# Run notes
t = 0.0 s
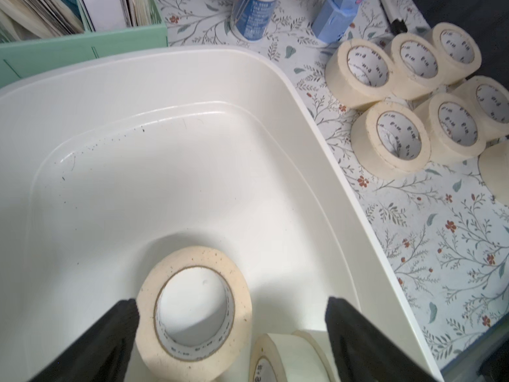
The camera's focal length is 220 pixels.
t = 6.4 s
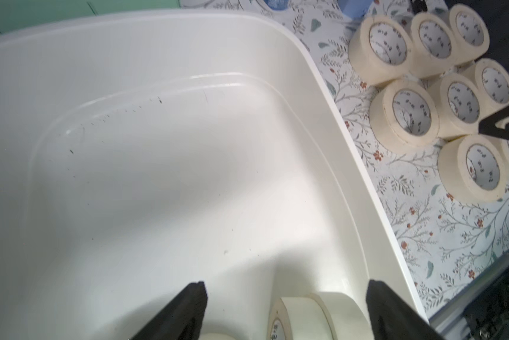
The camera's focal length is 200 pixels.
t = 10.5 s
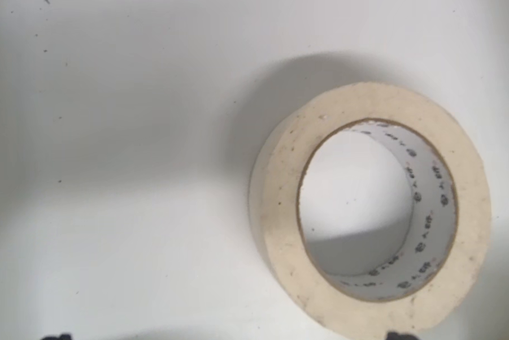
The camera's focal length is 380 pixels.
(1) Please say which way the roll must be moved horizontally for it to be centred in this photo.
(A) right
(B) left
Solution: (B) left
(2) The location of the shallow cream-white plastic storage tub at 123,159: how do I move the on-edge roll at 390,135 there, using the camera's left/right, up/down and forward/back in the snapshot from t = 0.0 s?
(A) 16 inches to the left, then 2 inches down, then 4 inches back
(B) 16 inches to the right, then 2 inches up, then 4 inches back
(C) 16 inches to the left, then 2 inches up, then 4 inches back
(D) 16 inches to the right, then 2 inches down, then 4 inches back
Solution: (A) 16 inches to the left, then 2 inches down, then 4 inches back
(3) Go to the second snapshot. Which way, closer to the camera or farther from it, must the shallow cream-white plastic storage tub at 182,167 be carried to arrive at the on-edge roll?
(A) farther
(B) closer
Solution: (A) farther
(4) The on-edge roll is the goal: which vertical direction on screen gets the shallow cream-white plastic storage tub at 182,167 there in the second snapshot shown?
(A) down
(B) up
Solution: (B) up
